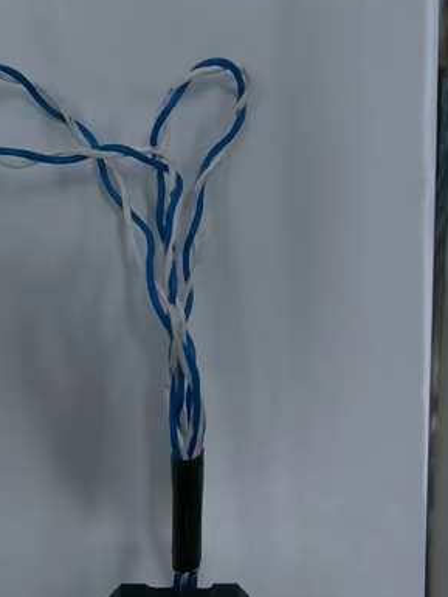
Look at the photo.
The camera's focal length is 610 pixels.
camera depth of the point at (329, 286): 11.3 centimeters.
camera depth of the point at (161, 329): 11.0 centimeters.
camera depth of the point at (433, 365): 11.8 centimeters.
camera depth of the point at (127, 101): 10.0 centimeters.
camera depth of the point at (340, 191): 10.9 centimeters.
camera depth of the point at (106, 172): 10.2 centimeters.
